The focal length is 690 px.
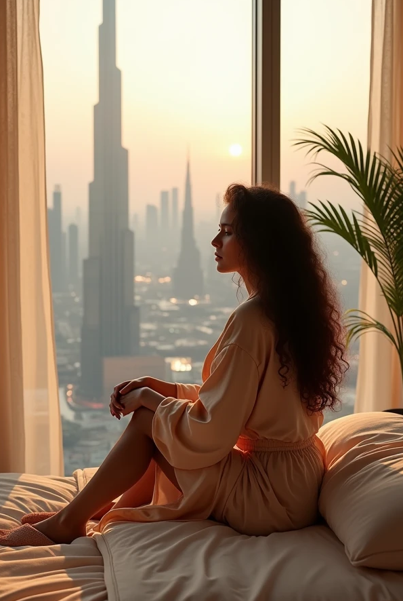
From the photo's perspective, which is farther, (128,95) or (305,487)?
(128,95)

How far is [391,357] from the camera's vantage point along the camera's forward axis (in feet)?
11.7

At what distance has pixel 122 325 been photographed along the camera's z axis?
3.37 m

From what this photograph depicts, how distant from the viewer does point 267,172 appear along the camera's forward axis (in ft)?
11.3

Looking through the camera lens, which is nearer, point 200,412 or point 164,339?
point 200,412

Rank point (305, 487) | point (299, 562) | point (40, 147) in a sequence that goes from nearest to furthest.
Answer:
point (299, 562) < point (305, 487) < point (40, 147)

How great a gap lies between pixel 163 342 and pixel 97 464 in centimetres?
67

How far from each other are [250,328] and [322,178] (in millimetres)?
1974

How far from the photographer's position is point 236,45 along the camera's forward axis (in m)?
3.43

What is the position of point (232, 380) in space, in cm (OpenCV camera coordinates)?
(8, 21, 177)

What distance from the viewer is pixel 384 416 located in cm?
204

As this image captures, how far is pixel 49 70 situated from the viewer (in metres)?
3.21

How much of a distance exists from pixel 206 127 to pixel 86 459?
173 cm

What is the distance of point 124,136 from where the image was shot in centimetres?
331

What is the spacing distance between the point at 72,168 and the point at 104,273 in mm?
517

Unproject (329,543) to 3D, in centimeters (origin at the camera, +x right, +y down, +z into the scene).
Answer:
(30, 57, 163)

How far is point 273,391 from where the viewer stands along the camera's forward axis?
180 cm

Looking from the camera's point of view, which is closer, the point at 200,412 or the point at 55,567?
the point at 55,567

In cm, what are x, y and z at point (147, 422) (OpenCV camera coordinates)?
(-15, 33, 187)

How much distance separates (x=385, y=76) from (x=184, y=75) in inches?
40.0

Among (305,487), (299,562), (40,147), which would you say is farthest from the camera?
(40,147)

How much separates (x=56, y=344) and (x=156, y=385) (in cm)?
127

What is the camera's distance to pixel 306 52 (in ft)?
11.5
